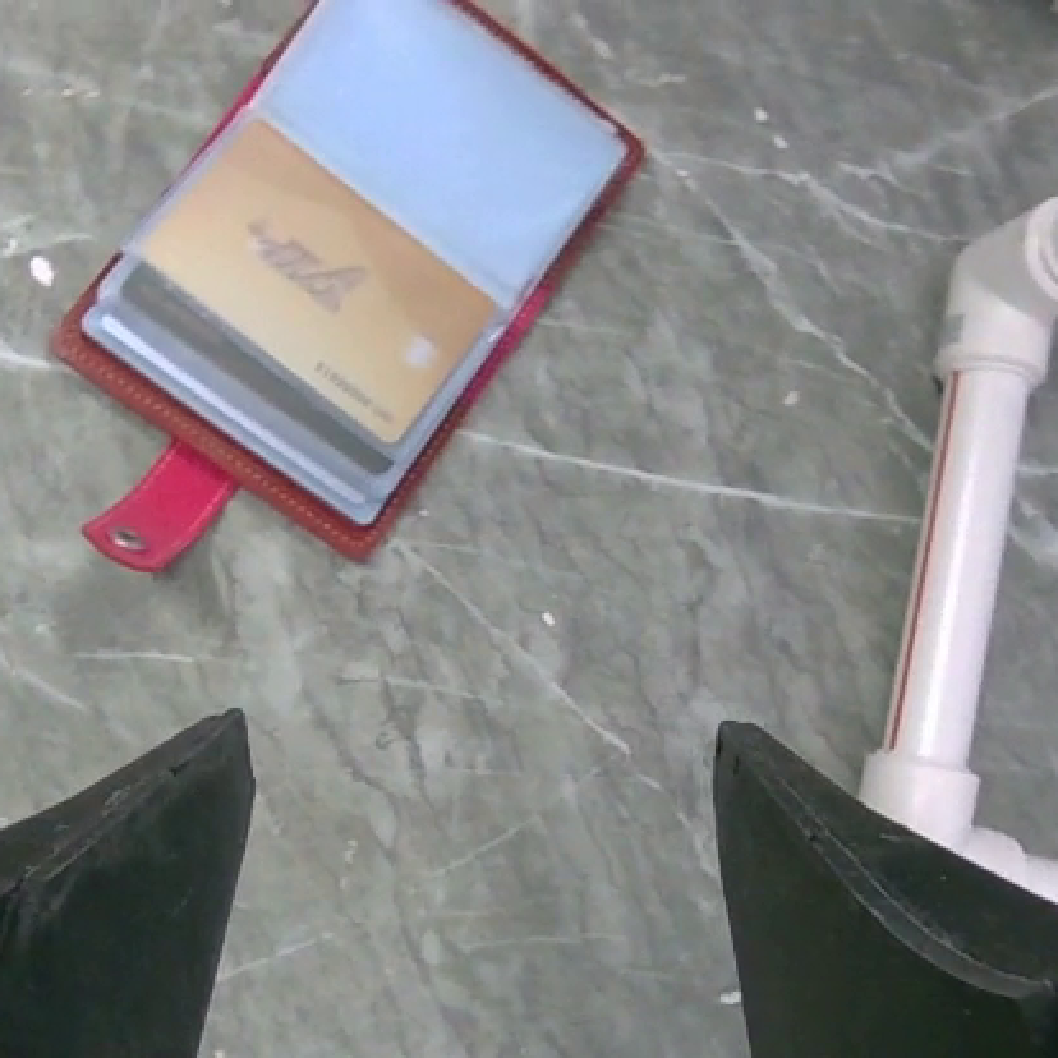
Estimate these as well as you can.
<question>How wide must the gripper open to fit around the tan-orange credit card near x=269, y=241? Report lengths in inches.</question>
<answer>2.1</answer>
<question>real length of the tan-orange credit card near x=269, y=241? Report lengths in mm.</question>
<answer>87</answer>
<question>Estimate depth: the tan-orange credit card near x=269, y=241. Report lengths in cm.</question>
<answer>30.4</answer>
